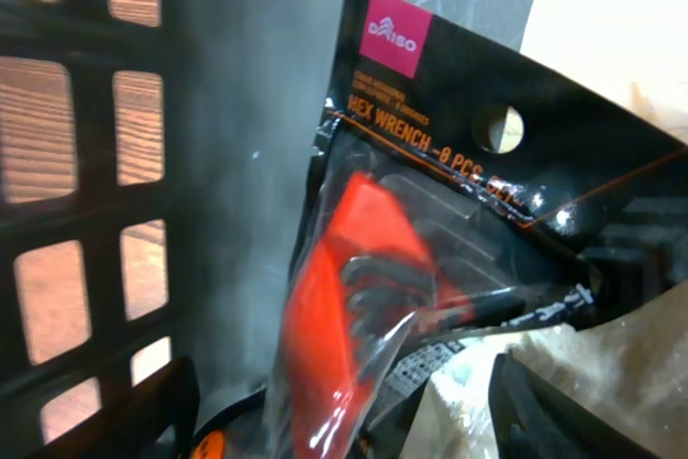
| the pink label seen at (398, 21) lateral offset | 1.1 cm right |
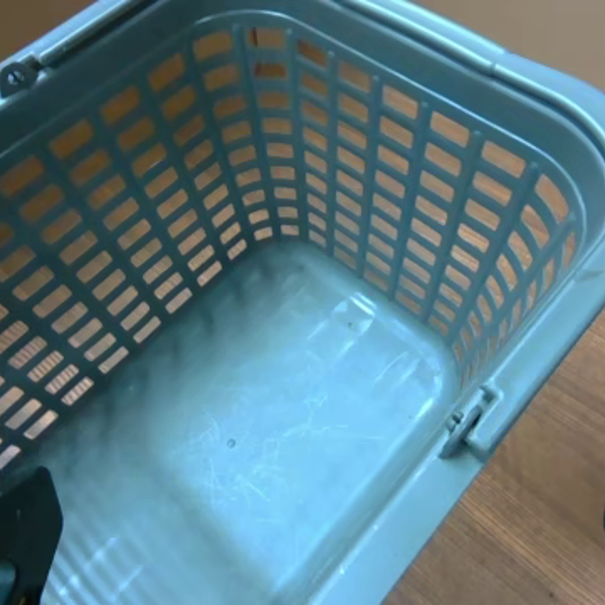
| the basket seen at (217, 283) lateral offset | 10.7 cm left |
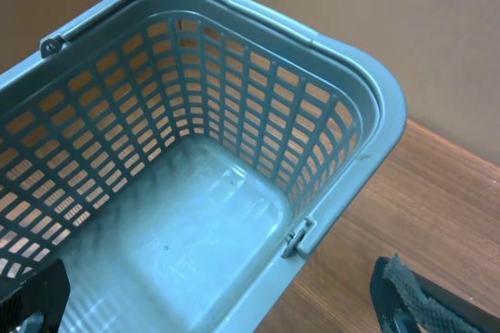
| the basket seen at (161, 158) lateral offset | 9.9 cm left |
